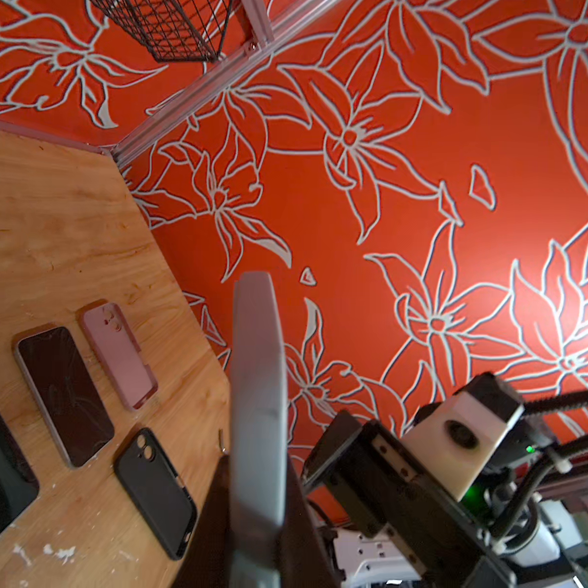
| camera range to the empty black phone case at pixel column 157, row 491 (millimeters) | 440 |
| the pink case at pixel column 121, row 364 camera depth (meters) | 0.479 |
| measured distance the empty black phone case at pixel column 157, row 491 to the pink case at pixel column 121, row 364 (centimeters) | 16.7 |
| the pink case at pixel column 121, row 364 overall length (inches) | 6.0 |
